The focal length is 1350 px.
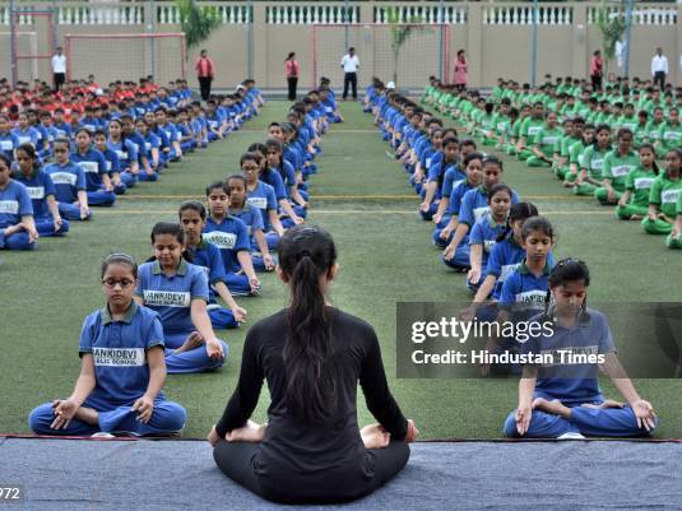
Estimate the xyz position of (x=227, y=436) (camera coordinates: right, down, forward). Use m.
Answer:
(-0.46, 0.73, 5.43)

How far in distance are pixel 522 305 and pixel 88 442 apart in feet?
8.86

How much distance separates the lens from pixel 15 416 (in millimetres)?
7150

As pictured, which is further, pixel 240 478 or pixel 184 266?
pixel 184 266

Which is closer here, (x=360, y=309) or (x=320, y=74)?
(x=360, y=309)

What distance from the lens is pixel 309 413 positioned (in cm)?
491

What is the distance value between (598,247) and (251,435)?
330 inches

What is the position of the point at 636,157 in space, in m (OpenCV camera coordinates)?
(3.49, -1.16, 15.94)

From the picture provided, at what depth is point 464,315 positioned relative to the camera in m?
8.52

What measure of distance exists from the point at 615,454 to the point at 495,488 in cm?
78

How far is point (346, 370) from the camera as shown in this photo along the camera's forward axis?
4.95 meters

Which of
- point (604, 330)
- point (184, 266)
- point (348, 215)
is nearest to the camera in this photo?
point (604, 330)

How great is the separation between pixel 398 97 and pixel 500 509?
69.9 feet

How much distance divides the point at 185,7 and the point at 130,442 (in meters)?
34.4

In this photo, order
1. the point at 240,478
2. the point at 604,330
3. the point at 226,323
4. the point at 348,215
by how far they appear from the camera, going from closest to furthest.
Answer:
the point at 240,478
the point at 604,330
the point at 226,323
the point at 348,215

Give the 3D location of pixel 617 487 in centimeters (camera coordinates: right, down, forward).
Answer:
(112, 94, 548)

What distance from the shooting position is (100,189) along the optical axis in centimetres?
1664

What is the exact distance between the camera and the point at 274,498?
5.14 meters

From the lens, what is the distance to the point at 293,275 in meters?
4.82

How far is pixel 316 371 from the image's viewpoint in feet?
16.0

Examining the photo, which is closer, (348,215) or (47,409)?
(47,409)

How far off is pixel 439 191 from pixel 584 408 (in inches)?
333

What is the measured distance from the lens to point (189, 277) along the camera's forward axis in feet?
25.4
